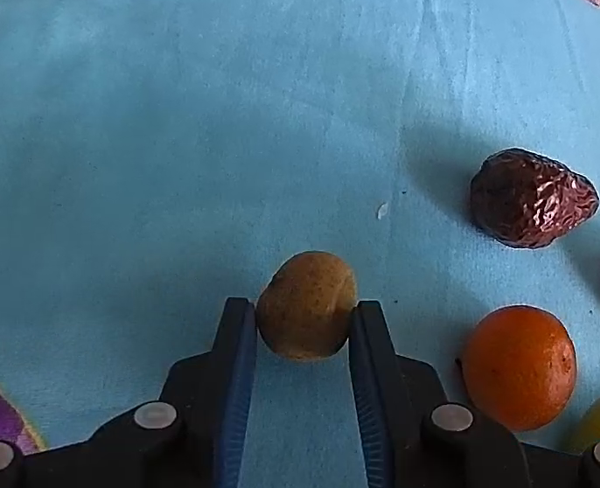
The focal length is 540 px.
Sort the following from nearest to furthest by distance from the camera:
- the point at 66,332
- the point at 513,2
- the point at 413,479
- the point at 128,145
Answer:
the point at 413,479 → the point at 66,332 → the point at 128,145 → the point at 513,2

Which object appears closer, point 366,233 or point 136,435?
point 136,435

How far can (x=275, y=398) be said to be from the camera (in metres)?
0.133

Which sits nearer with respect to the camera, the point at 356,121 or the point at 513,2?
the point at 356,121

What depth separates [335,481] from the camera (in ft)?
0.419

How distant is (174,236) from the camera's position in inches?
5.58

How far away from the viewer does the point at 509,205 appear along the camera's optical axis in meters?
0.159

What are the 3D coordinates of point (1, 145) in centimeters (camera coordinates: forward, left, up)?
(13.4, 8.5, 2.6)

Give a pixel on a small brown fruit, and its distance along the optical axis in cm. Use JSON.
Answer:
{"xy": [305, 316], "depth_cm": 12.0}

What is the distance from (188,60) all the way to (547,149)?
145mm

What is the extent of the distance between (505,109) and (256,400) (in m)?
0.150

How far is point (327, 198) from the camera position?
0.161 m

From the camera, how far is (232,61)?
0.557 ft

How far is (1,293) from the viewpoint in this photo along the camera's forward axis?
12.0 cm

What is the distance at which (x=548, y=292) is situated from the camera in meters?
0.174

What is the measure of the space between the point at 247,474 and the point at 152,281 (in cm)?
5.5

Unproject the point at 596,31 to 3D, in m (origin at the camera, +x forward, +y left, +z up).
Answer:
(0.253, -0.169, 0.115)

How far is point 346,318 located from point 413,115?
0.092 meters
